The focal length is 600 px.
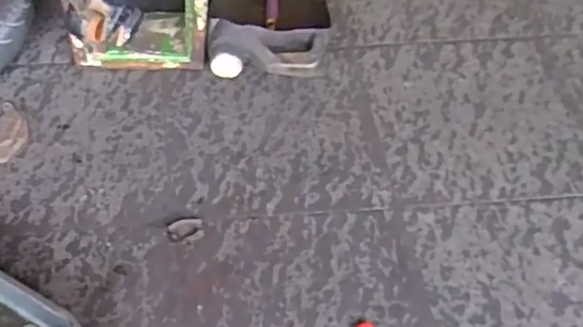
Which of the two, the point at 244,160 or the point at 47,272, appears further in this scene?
the point at 244,160

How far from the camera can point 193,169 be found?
2.657 ft

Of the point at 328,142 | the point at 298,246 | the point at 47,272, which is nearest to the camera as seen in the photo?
the point at 47,272

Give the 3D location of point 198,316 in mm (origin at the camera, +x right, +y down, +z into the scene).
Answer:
(-109, 181, 693)

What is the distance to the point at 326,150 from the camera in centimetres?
86.2

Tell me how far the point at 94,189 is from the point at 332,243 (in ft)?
1.038

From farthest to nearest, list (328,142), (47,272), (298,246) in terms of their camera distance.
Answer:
1. (328,142)
2. (298,246)
3. (47,272)

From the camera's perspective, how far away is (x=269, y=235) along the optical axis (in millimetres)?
771

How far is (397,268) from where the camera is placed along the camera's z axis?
2.516ft

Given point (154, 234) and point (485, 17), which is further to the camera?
point (485, 17)

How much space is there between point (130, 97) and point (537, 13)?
0.668 metres

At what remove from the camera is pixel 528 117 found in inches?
36.84

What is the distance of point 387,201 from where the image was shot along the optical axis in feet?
2.700

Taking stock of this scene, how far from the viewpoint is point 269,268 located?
2.436 feet

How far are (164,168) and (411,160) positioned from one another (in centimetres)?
33.7

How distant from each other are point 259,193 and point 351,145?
0.153 m

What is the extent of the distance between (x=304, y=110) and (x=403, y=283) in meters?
0.290

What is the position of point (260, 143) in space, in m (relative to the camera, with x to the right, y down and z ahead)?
(-0.045, -0.027, 0.853)

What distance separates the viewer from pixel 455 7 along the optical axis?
107.0 cm

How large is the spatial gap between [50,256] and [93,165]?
14.4 cm

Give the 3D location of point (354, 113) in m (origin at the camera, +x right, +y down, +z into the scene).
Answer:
(0.085, -0.070, 0.903)

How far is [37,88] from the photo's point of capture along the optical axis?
2.810ft

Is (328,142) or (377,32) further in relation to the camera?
(377,32)
